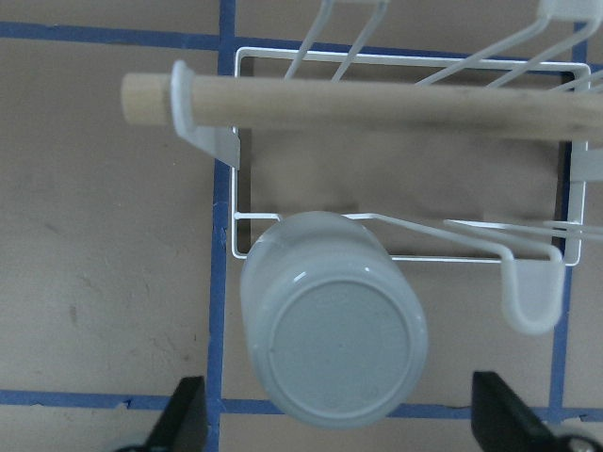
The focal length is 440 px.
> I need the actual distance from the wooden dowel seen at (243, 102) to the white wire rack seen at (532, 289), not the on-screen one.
0.107 m
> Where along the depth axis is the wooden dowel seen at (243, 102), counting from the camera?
0.111 m
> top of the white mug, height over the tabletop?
0.158 m
